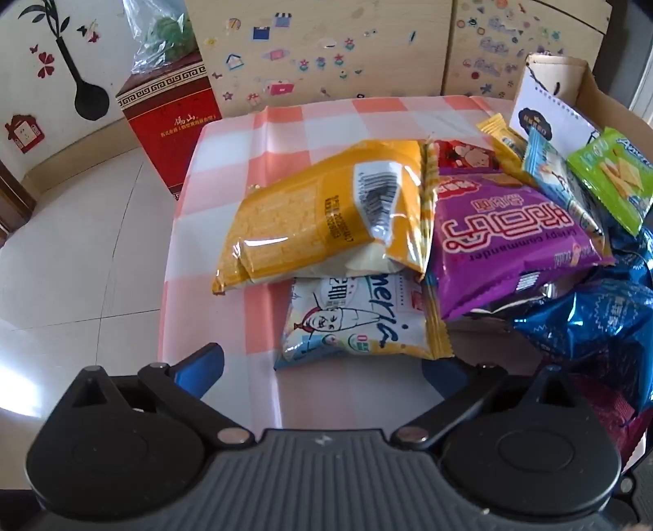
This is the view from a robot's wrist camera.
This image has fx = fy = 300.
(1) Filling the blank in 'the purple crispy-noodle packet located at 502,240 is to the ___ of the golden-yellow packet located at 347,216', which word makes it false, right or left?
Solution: Left
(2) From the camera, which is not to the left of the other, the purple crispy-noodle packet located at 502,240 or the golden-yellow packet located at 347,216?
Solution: The purple crispy-noodle packet
